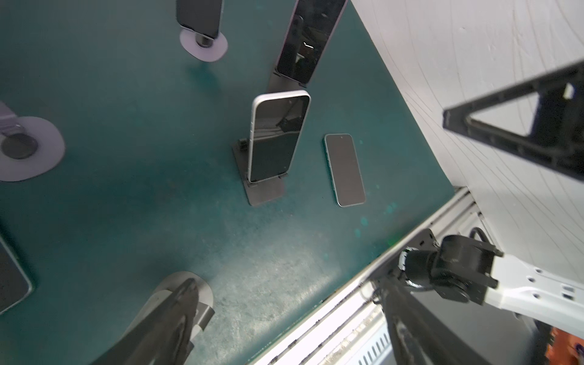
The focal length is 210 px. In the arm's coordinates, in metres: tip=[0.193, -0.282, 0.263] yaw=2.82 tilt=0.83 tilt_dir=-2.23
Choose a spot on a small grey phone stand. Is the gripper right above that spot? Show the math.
Small grey phone stand: pixel (262, 192)
Where the gripper would land: (230, 259)
Gap right in the image ~ 0.046 m
Gap up in the image ~ 0.103 m
Image right, in the arm's axes = (cos(yaw), sin(yaw)) = (cos(2.82), sin(2.82)) = (-0.949, 0.316)
Image up, in the arm's axes = (-sin(yaw), cos(yaw)) = (-0.316, -0.949)
Move = gap right * image right + gap up * image up = 0.046 * (-0.949, 0.316) + 0.103 * (-0.316, -0.949) = (-0.076, -0.083) m
Goal = tip + move = (0.193, -0.282) + (-0.076, -0.083) = (0.117, -0.365) m
Distance to move = sqrt((-0.076)**2 + (-0.083)**2) = 0.113 m
Lined up (within 0.02 m)? 0.113 >= 0.02, so no
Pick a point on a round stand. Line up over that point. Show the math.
Round stand: pixel (210, 53)
Where the gripper would land: (230, 259)
Gap right in the image ~ -0.068 m
Gap up in the image ~ 0.355 m
Image right, in the arm's axes = (cos(yaw), sin(yaw)) = (cos(2.82), sin(2.82)) = (-0.949, 0.316)
Image up, in the arm's axes = (-sin(yaw), cos(yaw)) = (-0.316, -0.949)
Move = gap right * image right + gap up * image up = -0.068 * (-0.949, 0.316) + 0.355 * (-0.316, -0.949) = (-0.048, -0.358) m
Goal = tip + move = (0.193, -0.282) + (-0.048, -0.358) = (0.145, -0.640) m
Distance to move = sqrt((-0.048)**2 + (-0.358)**2) = 0.361 m
Lined up to begin with (within 0.02 m)? 0.361 >= 0.02, so no
